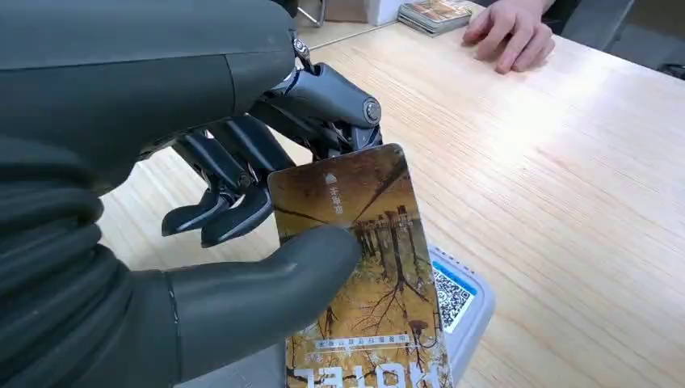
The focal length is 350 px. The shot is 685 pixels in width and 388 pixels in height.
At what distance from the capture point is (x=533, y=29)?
37.6 centimetres

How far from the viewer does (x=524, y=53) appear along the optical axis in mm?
386

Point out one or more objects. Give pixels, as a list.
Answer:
- card (363,267)
